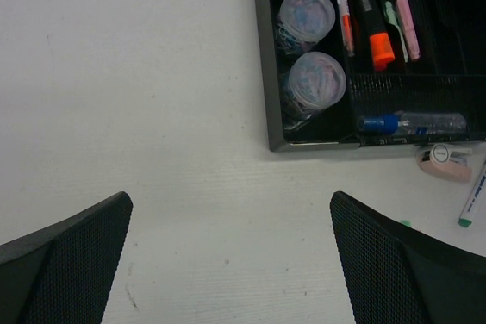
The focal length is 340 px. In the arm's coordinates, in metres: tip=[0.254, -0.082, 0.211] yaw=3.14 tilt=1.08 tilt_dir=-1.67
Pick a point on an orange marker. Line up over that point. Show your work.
Orange marker: pixel (376, 34)
Where the gripper would land: (195, 229)
Gap right in the image ≈ 0.201 m
Gap up in the image ≈ 0.223 m
Image right, in the arm's axes = (cos(yaw), sin(yaw)) = (cos(3.14), sin(3.14)) = (-1.000, 0.002)
Image up, in the arm's axes = (-sin(yaw), cos(yaw)) = (-0.002, -1.000)
Move = gap right * image right + gap up * image up = 0.201 * (-1.000, 0.002) + 0.223 * (-0.002, -1.000) = (-0.201, -0.223) m
Goal = tip + move = (0.254, -0.082) + (-0.201, -0.223) = (0.053, -0.305) m
Distance to move = sqrt((-0.201)^2 + (-0.223)^2) = 0.300 m
Lined up to begin with (within 0.02 m)? 0.300 >= 0.02, so no
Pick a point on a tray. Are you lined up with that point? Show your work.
Tray: pixel (265, 64)
Where the gripper would land: (195, 229)
Gap right in the image ≈ 0.069 m
Gap up in the image ≈ 0.178 m
Image right, in the arm's axes = (cos(yaw), sin(yaw)) = (cos(3.14), sin(3.14)) = (-1.000, 0.002)
Image up, in the arm's axes = (-sin(yaw), cos(yaw)) = (-0.002, -1.000)
Move = gap right * image right + gap up * image up = 0.069 * (-1.000, 0.002) + 0.178 * (-0.002, -1.000) = (-0.069, -0.178) m
Goal = tip + move = (0.254, -0.082) + (-0.069, -0.178) = (0.185, -0.260) m
Distance to move = sqrt((-0.069)^2 + (-0.178)^2) = 0.191 m
Lined up (within 0.02 m)? 0.191 >= 0.02, so no
